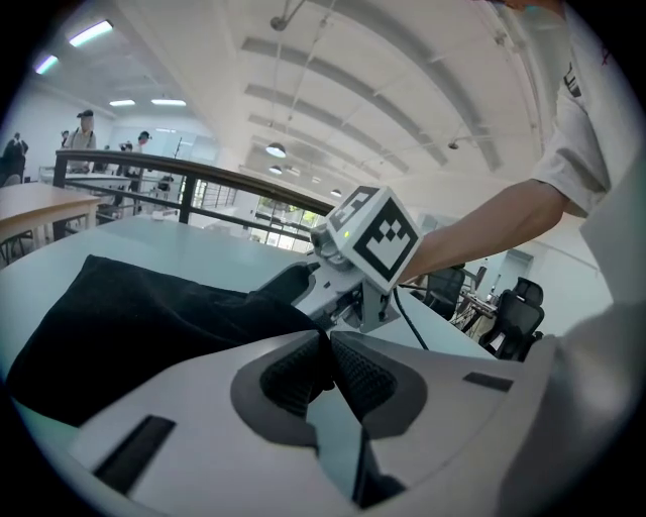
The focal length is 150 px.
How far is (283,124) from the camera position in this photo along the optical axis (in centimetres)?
388.7

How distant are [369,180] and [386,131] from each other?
2764 mm

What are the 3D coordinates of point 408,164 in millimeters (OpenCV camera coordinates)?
(2733, -3080, 4256)

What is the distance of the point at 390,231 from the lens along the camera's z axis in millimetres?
119

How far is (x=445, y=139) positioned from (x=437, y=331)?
4.437 metres

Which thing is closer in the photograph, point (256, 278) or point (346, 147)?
point (256, 278)

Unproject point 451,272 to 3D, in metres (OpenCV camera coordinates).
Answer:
(1.305, 0.159, 1.321)

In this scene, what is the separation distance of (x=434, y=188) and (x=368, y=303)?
18.342ft

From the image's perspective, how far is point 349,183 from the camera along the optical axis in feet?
21.224

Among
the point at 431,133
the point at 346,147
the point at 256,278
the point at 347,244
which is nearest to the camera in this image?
the point at 347,244

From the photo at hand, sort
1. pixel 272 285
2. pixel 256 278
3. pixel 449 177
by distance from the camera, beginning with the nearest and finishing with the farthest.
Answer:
1. pixel 272 285
2. pixel 256 278
3. pixel 449 177

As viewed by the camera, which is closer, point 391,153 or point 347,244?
point 347,244

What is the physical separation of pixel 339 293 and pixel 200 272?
317 millimetres

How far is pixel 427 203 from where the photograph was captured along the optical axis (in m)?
4.192

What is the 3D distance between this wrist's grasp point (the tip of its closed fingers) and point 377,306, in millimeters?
55

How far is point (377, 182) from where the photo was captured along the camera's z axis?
232.12 inches

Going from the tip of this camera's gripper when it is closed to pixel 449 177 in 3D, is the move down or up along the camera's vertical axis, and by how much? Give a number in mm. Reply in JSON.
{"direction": "up", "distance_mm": 2473}

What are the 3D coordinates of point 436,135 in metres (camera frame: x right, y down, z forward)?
(2.618, -2.867, 2.565)

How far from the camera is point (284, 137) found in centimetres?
451.5

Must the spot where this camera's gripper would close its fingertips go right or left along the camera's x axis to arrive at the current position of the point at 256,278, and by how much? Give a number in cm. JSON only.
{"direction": "left", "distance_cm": 17.7}

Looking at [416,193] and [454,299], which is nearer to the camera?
[454,299]

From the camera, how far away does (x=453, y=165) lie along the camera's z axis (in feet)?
10.350

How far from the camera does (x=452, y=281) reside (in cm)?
130.2

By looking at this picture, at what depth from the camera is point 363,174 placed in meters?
5.707

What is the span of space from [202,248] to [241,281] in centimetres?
19.3

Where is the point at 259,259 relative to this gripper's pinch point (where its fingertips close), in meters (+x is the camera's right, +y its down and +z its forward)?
(-0.220, -0.046, 0.361)

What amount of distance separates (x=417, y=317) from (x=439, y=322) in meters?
0.115
